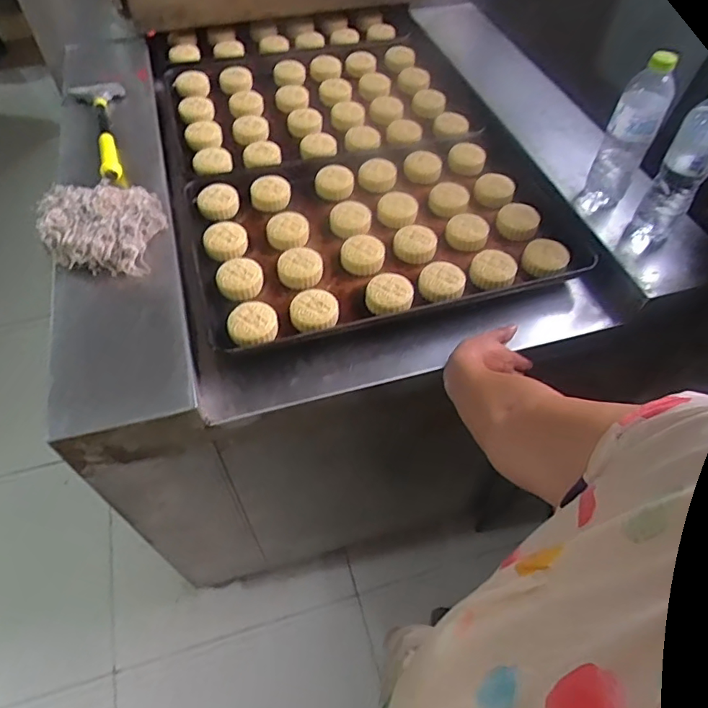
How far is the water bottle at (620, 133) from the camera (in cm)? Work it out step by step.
Endpoints: (671, 51), (587, 217)
Physical size ≈ 29.5 cm
Size in pixels = √((671 − 587)² + (217 − 51)²) = 186 px
Focal length ≈ 520 px
Distance from the camera = focal length × physical size / size in pixels = 520 × 29.5 / 186 = 82.5 cm
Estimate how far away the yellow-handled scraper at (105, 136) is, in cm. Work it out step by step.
Endpoints: (114, 82), (118, 185)
Physical size ≈ 18.8 cm
Size in pixels = √((118 − 114)² + (185 − 82)²) = 103 px
Distance from the camera = focal length × physical size / size in pixels = 520 × 18.8 / 103 = 94.9 cm
